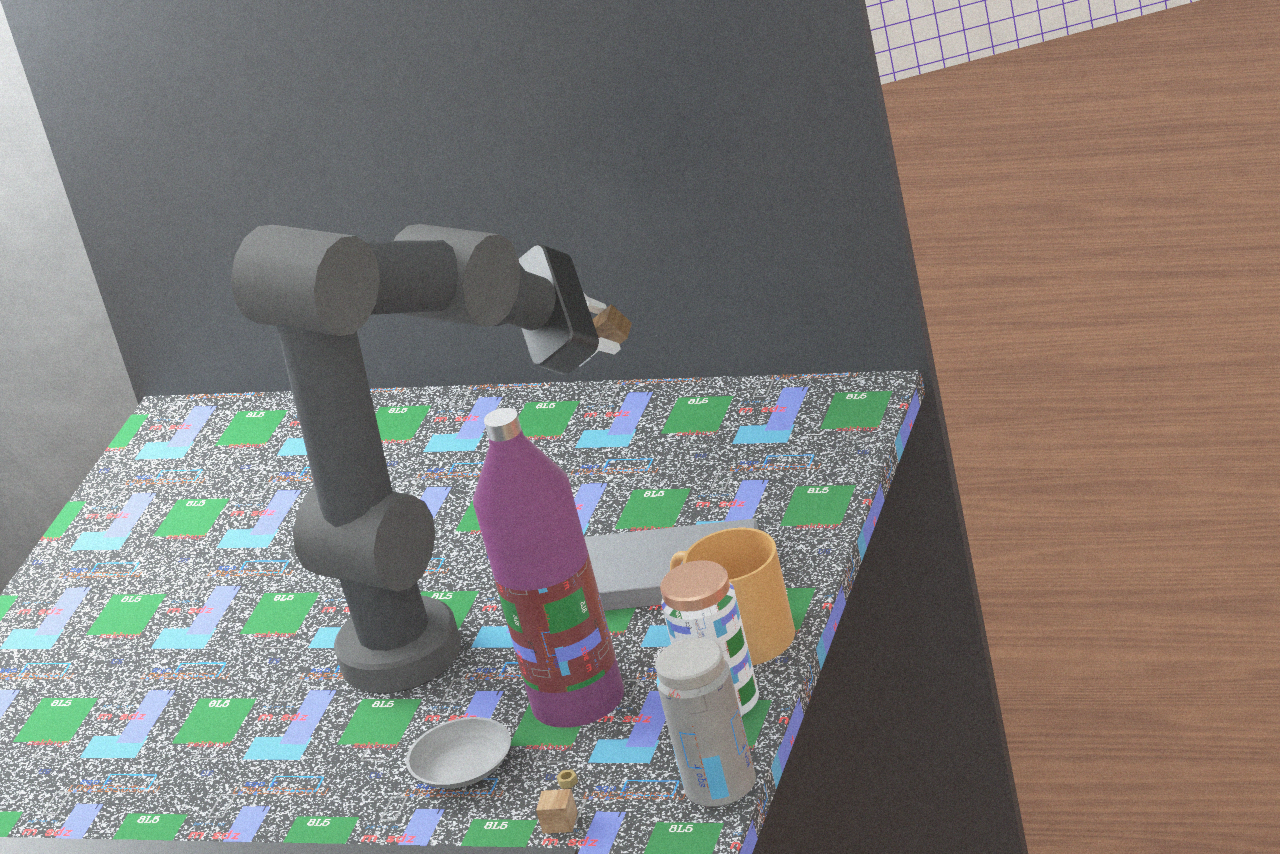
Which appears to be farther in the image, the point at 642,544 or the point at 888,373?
the point at 888,373

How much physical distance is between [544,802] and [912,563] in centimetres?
79.9

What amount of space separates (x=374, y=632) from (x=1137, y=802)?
4.460ft

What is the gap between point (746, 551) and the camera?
9.868 ft

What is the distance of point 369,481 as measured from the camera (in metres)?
2.976

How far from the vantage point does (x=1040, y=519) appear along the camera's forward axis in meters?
4.632

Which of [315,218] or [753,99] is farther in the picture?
[315,218]

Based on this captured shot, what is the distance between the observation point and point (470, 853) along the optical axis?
2.391 m

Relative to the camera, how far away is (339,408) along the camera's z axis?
2.935 meters

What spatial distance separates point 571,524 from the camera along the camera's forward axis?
2.867m

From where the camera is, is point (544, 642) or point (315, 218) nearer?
point (544, 642)

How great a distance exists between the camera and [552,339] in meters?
3.213

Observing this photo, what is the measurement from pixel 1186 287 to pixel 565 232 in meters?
1.953

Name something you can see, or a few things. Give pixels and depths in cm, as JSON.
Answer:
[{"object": "block", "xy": [612, 325], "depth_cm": 329.5}, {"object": "nut", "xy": [567, 779], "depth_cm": 287.2}]

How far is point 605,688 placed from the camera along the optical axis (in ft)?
9.668

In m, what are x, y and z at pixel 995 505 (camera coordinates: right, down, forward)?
(0.516, 0.114, 4.687)

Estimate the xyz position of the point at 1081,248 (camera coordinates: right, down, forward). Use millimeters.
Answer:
(721, -292, 5271)

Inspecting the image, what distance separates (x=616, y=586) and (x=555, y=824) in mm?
340
